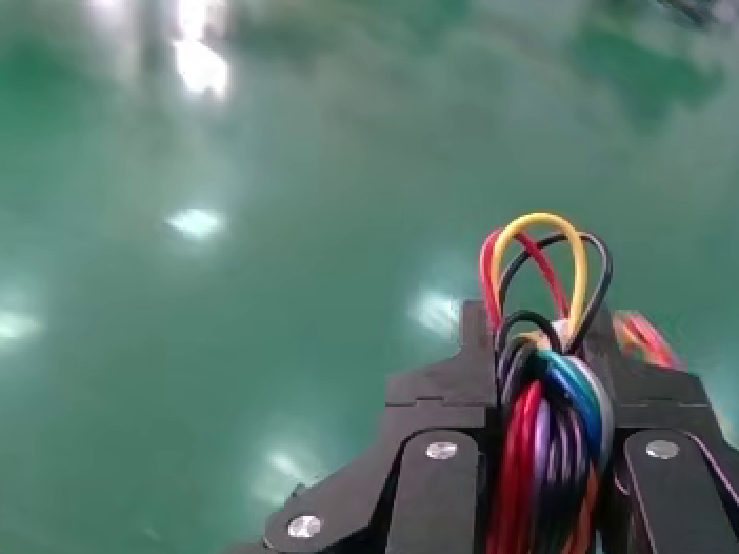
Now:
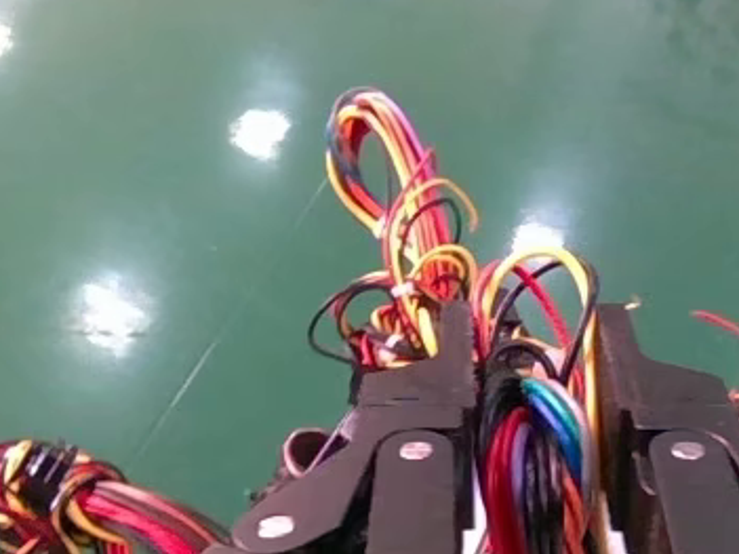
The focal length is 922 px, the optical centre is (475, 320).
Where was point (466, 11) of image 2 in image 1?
[647, 210]
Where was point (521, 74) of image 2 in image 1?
[698, 269]
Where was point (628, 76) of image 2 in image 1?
out of view
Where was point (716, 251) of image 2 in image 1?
out of view
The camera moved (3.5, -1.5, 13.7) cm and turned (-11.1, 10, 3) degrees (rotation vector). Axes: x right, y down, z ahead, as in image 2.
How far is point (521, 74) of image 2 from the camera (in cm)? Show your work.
Same point in image 1: (698, 269)
Lens distortion: small
Without the rotation = (698, 269) rotated by (11.1, -10, -3) degrees = (529, 81)
Parallax in x = 529 − 521 = 8 px, too small to triangulate
Estimated depth ≈ 265.5 cm
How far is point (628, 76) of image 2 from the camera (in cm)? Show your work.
Same point in image 1: out of view, so can't triangulate
Estimated depth ≈ 285.6 cm
